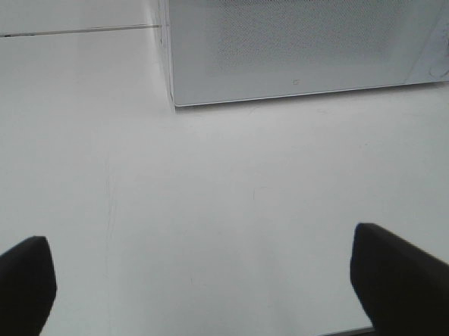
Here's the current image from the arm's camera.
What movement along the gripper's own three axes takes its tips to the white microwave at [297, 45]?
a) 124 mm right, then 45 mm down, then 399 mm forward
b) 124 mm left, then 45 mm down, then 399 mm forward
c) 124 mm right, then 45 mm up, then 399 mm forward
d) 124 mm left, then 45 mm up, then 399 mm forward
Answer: c) 124 mm right, then 45 mm up, then 399 mm forward
